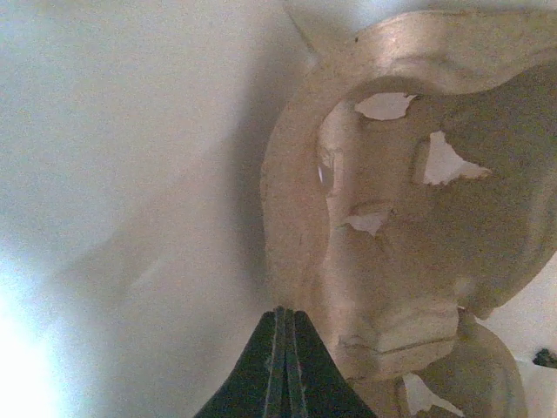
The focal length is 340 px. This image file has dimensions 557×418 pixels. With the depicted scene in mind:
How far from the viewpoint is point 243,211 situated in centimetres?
14.3

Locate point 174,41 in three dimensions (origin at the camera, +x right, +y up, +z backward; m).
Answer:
(-0.035, 0.059, -0.117)

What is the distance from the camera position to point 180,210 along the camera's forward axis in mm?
127

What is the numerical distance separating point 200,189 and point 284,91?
2.24 inches

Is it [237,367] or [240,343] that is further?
[240,343]

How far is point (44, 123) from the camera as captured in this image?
98mm

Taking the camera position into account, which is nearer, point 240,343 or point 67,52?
point 67,52

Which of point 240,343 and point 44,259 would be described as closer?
point 44,259

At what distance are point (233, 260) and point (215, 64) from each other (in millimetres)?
78

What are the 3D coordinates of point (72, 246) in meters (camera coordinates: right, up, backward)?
(-0.064, -0.011, -0.107)

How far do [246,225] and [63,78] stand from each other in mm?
81

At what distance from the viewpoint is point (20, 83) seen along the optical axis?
0.094 meters

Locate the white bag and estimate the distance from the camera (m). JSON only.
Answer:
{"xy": [105, 158], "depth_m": 0.109}

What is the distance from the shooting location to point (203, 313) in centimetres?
13.8

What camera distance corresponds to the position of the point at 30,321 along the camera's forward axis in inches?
4.04

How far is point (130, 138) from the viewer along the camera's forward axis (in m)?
0.113

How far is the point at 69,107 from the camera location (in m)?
0.101

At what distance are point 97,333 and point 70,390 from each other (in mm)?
20
